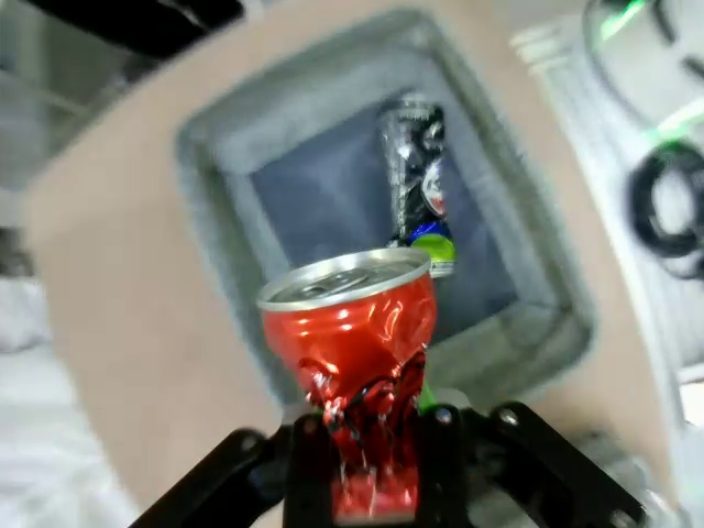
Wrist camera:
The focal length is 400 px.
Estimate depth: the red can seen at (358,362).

10.7 cm

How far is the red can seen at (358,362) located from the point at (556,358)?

19.7 cm

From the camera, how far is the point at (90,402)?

38.3 cm

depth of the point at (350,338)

10.7 cm

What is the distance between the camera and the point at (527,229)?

29.2 cm

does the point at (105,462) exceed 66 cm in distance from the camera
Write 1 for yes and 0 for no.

0

